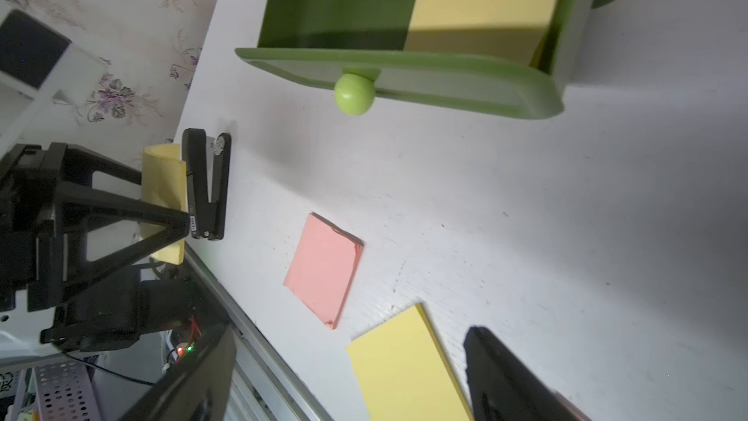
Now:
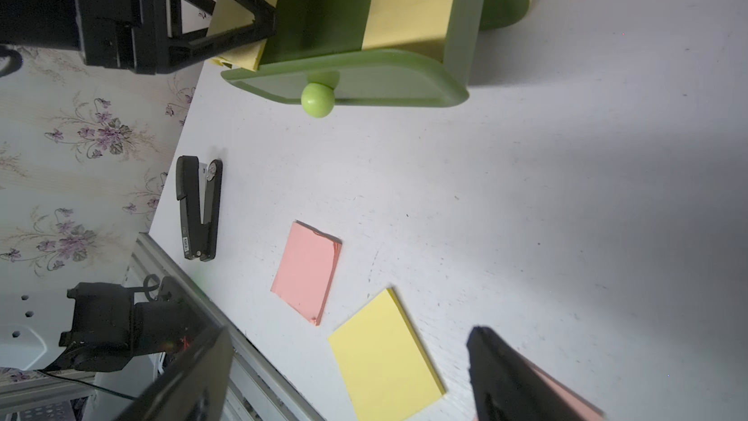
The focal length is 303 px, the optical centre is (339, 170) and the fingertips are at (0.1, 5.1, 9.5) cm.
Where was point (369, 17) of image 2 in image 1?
out of view
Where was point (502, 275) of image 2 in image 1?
[558, 312]
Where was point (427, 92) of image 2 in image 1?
[502, 98]
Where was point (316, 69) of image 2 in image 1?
[358, 62]
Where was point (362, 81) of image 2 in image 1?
[414, 79]
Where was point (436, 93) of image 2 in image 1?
[517, 101]
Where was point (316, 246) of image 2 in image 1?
[335, 244]
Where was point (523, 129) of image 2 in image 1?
[599, 141]
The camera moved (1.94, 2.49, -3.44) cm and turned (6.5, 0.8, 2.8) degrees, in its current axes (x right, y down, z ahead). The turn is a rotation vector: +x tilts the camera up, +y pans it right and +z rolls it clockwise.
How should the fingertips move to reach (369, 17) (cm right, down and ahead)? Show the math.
Same point in image 1: out of view, so can't triangulate
Depth by eye ≈ 22.8 cm
Right of the camera ≈ 2.2 cm
Down from the camera ≈ -10.7 cm
Offset = (right, down, depth) − fingertips = (2.2, -10.7, 22.8) − (0.1, 5.1, 9.5) = (2.1, -15.8, 13.3) cm
If I closed now, would that point be between the fingertips? no
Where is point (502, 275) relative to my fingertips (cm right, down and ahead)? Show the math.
Same point in image 1: (558, 312)
Lens distortion: small
With the camera's turn undone = (558, 312) rotated by (-6.5, -0.8, -2.8) degrees = (572, 343)
Disparity in x = 572 − 502 = 70 px
Pixels from centre = 572 − 339 = 233 px
Depth = (focal length × move right − pixels from centre × move ahead) ÷ disparity = (303 × 1.94 − 233 × (-3.44)) ÷ 70 = (587.82 − (-801.52)) ÷ 70 = 1389.34 ÷ 70 = 19.8 cm
Right of the camera ≈ 10.6 cm
Down from the camera ≈ 6.4 cm
Offset = (right, down, depth) − fingertips = (10.6, 6.4, 19.8) − (0.1, 5.1, 9.5) = (10.5, 1.3, 10.3) cm
If I closed now, would that point be between the fingertips? no
